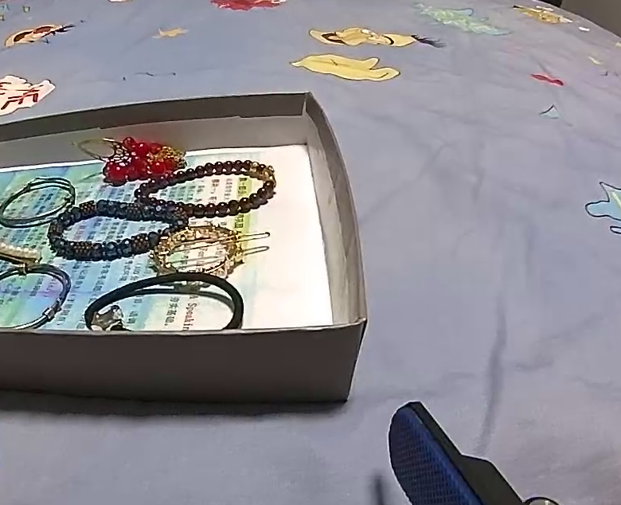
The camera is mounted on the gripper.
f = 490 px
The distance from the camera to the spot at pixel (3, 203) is 24.9 cm.
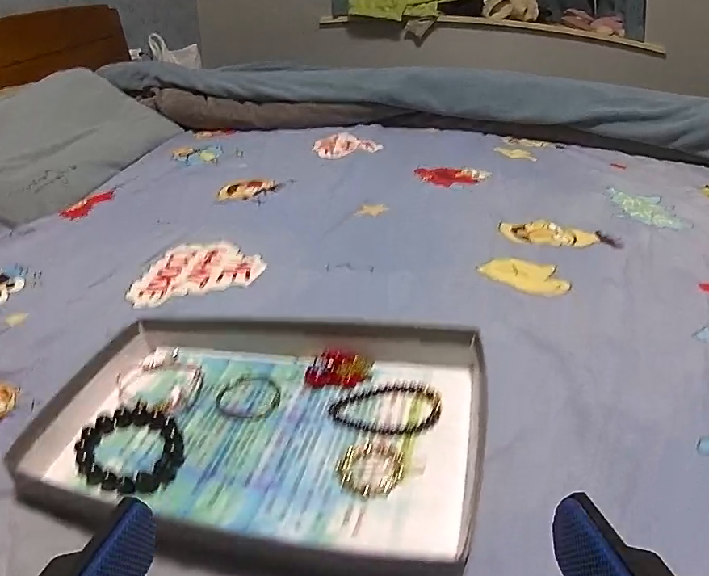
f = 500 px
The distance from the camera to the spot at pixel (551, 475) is 26.2 cm.
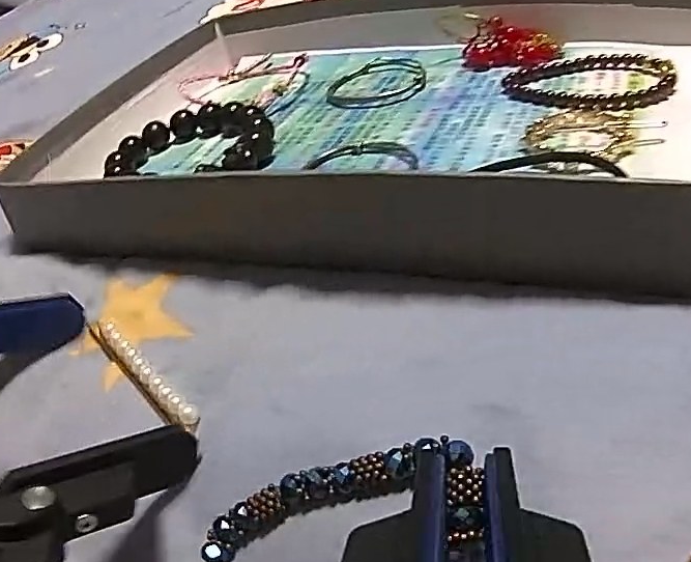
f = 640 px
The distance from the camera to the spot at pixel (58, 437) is 18.7 cm.
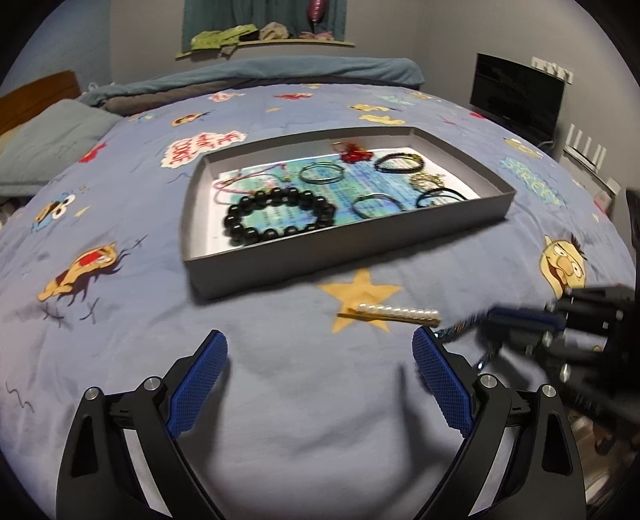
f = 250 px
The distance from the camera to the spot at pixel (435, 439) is 10.0 cm.
